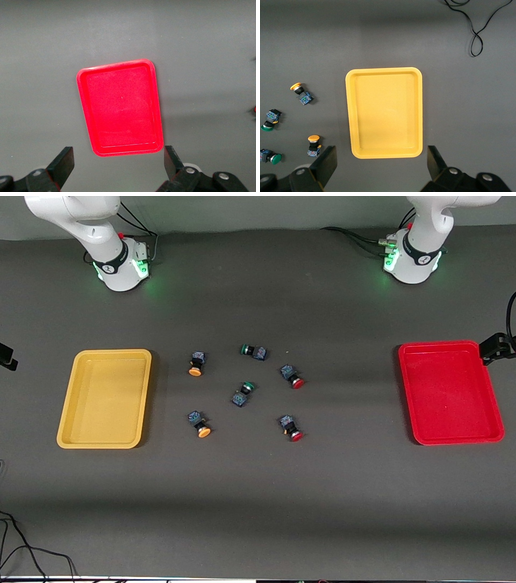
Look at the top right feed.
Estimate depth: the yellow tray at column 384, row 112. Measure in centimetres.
roughly 58.2 centimetres
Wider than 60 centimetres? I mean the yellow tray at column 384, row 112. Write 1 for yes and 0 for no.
0
